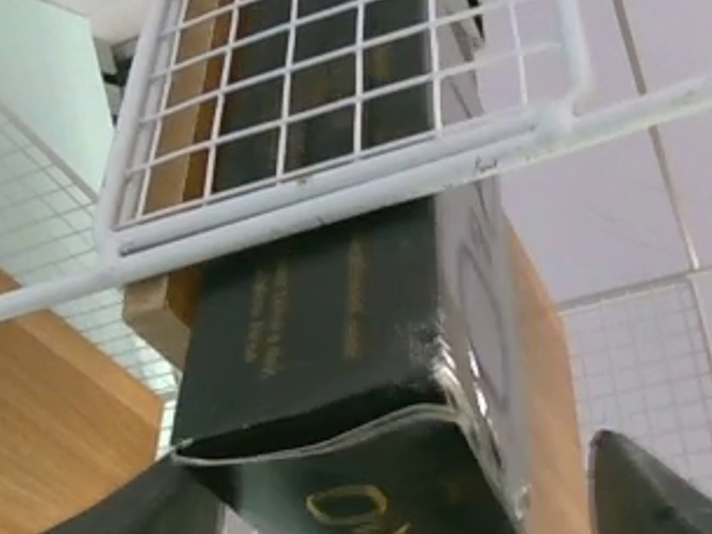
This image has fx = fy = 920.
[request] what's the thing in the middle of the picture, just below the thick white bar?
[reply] it's a worn black box with faint gold lettering on it.
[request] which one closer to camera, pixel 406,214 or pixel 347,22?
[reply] pixel 406,214
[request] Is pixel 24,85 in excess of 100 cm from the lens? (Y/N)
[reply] N
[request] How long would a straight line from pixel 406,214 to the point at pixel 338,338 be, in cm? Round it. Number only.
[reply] 2
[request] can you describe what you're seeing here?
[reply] a tilted close-up of a worn black box with gold print by a white wire rack, with wooden surfaces and pale tiles around it.
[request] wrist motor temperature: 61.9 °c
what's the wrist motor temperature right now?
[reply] 61.9 °c
